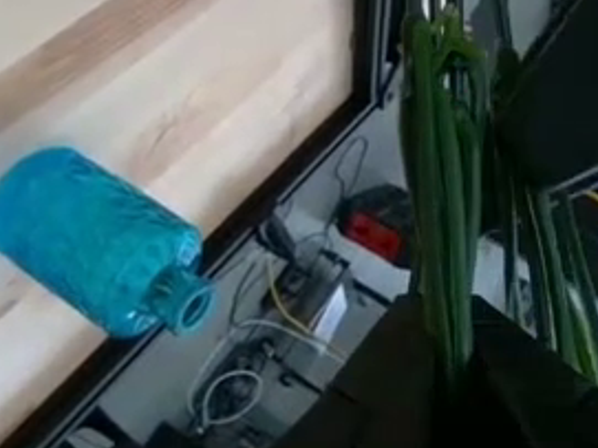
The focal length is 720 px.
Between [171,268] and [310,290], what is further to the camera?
[310,290]

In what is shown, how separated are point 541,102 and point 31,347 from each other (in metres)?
0.40

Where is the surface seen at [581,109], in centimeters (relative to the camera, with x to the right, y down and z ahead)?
(4.0, -1.6, 9.6)

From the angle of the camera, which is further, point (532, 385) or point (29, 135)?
point (29, 135)

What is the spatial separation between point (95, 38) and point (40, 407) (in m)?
0.25

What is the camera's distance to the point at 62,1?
0.33 meters

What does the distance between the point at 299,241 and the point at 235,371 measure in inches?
22.89

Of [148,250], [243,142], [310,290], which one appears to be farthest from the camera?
[310,290]

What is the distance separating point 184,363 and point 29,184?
237.8 centimetres

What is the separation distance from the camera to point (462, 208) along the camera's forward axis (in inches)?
3.86

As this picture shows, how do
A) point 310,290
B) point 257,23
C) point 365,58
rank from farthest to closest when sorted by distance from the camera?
point 310,290 > point 365,58 > point 257,23

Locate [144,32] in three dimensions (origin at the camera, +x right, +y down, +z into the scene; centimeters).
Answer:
(-7.9, -10.0, 37.8)

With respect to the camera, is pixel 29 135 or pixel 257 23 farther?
pixel 257 23

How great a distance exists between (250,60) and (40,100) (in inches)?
6.29

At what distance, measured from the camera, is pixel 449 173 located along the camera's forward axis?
0.10m

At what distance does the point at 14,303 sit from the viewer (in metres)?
0.40

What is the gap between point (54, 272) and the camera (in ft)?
1.12

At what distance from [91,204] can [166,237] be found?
0.126ft

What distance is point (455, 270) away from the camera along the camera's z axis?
0.308ft

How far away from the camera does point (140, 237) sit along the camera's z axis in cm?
33.0

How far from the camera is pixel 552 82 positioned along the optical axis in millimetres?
97

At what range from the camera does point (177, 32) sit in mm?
399

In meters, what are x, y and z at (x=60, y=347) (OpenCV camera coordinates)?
(-0.147, 0.077, 0.462)
